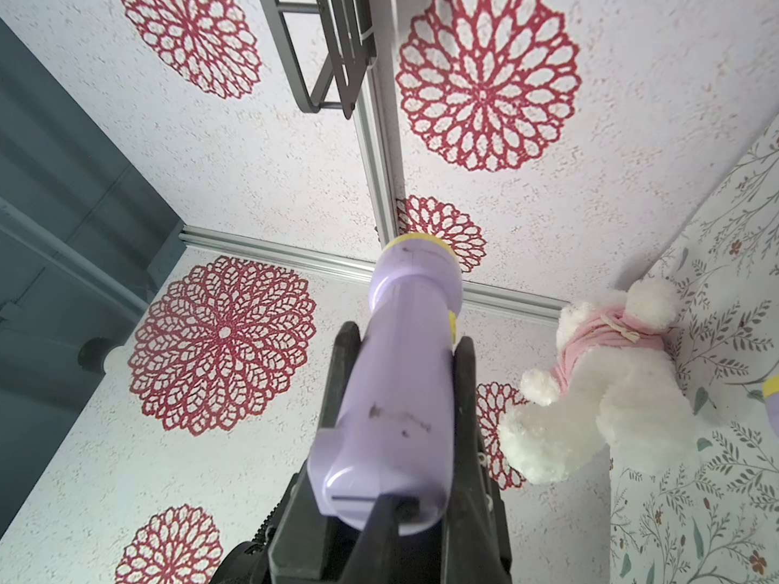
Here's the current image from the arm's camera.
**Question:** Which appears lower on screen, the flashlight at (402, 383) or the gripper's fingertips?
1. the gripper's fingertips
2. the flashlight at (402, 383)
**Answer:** 1

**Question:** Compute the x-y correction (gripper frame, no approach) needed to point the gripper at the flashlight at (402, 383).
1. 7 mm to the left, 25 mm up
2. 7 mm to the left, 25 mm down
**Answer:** 1

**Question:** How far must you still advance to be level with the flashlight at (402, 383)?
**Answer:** 20 mm

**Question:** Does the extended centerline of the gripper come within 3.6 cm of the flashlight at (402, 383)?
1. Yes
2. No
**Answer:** 1

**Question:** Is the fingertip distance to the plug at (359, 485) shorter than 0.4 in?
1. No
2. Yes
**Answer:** 1

